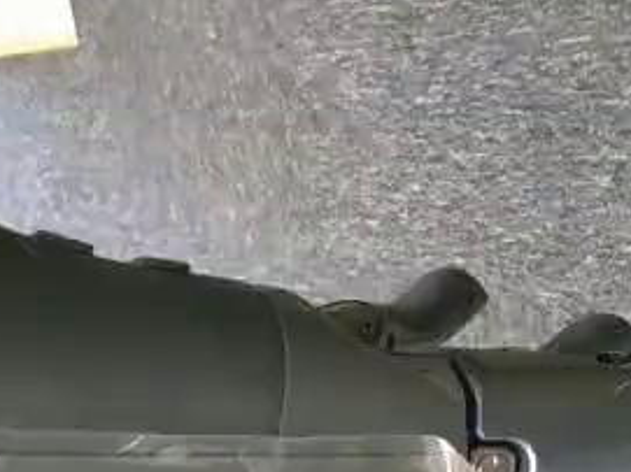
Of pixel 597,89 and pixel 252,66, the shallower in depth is pixel 597,89.
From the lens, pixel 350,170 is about 111 cm away.
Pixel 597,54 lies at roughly 77 cm from the camera.
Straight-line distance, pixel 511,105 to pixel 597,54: 12 cm.
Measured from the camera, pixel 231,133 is 129 cm away.
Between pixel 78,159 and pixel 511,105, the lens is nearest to pixel 511,105.
